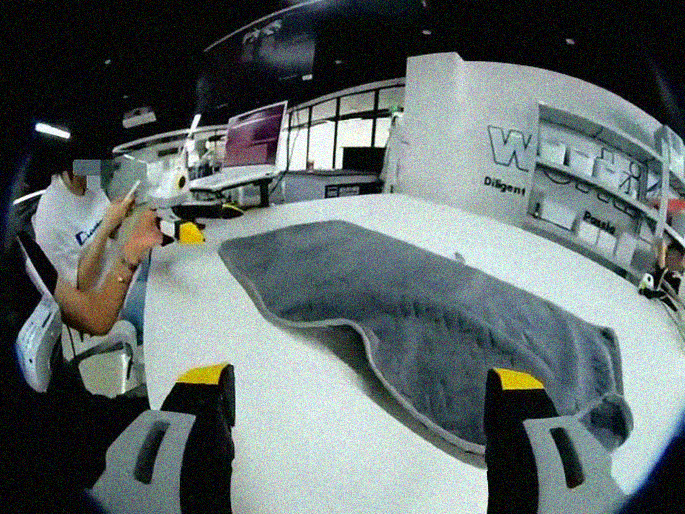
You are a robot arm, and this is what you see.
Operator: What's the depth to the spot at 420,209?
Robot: 88.4cm
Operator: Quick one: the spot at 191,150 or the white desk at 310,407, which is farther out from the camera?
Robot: The spot at 191,150
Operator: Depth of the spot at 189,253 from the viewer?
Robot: 39.0cm
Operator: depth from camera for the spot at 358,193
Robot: 260.7cm
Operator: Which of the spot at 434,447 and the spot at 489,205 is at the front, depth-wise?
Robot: The spot at 434,447
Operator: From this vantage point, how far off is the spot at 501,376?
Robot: 7.9cm
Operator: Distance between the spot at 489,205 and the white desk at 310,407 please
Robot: 275.5cm
